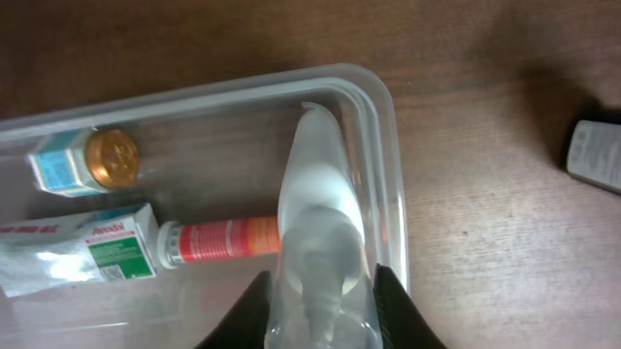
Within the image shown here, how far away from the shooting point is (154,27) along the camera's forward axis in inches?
8.34

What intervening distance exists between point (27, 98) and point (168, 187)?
119 millimetres

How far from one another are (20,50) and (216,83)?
0.459 ft

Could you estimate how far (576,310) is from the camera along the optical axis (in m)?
0.26

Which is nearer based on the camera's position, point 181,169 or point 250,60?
point 250,60

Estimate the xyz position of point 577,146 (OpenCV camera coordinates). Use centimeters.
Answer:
(17.8, -1.7, 20.5)

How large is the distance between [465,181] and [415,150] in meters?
0.04

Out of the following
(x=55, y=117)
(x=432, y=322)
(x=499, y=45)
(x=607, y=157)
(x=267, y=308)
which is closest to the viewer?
(x=267, y=308)

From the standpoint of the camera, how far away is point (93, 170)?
195mm

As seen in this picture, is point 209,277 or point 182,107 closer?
point 182,107

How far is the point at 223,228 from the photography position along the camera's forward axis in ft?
0.72

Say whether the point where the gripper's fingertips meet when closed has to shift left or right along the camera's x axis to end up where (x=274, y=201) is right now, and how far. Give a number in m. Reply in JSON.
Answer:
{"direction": "left", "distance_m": 0.025}

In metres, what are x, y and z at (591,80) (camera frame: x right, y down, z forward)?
(0.190, -0.062, 0.209)

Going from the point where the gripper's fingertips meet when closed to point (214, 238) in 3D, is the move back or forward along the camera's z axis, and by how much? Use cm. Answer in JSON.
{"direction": "forward", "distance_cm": 12.3}

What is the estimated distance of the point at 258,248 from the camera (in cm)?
21.6

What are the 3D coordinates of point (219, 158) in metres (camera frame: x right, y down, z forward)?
(-0.065, -0.011, 0.233)

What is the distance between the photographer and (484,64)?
0.686ft

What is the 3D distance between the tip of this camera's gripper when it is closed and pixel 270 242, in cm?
12.5

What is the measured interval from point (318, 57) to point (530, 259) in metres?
0.23

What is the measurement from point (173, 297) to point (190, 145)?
0.14 m

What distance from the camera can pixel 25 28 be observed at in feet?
0.71

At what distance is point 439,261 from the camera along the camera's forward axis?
25.0cm

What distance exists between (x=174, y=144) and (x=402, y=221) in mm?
181

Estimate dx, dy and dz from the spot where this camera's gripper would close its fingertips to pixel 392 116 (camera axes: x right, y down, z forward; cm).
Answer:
(6.0, -7.5, 12.6)

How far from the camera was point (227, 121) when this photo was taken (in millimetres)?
226

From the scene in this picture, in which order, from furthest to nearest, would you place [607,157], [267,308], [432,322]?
1. [432,322]
2. [607,157]
3. [267,308]

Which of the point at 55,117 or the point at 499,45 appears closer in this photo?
the point at 499,45
